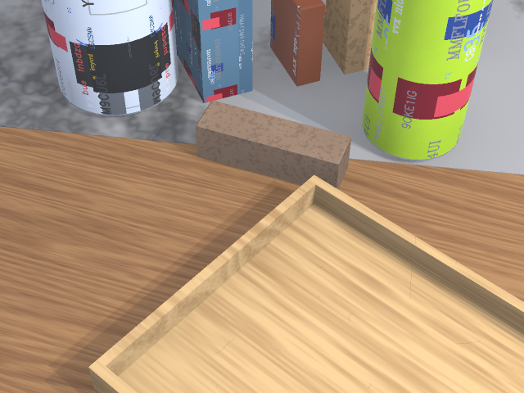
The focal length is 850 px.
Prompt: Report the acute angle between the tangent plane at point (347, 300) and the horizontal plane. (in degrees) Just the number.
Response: 0

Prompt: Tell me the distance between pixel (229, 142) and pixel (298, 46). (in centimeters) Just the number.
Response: 7.5

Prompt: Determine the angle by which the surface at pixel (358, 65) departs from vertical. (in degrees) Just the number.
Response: 0

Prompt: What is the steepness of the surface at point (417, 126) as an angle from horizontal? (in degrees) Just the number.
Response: 90

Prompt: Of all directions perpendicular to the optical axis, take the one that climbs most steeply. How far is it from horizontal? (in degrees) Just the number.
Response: 43

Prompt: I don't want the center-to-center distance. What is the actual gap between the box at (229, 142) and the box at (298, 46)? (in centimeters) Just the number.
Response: 5.1

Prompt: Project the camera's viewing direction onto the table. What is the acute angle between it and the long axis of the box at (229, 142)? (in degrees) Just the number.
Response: 70

